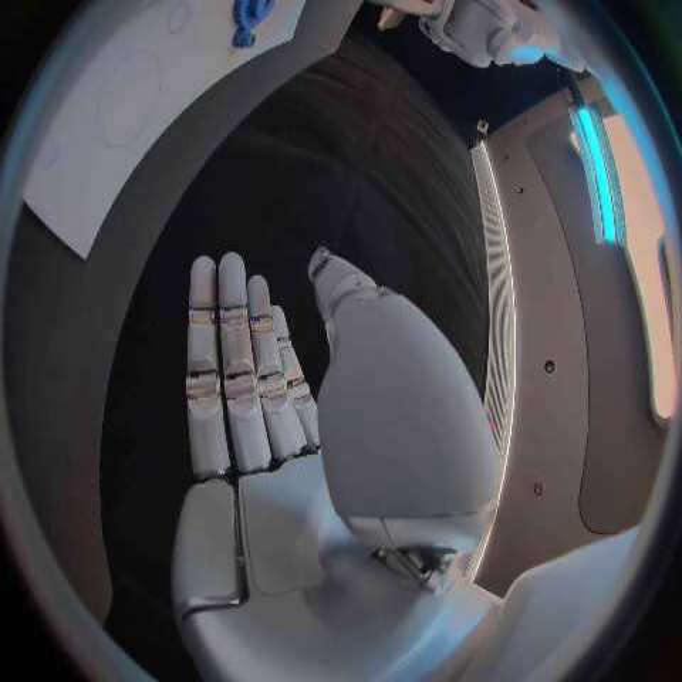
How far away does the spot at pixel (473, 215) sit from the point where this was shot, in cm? 118.6
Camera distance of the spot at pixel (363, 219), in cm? 67.6
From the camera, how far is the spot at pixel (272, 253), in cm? 51.4
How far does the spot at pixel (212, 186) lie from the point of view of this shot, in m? 0.427
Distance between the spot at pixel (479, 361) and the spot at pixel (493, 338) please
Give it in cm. 22.3
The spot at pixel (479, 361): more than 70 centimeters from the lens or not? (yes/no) Yes.
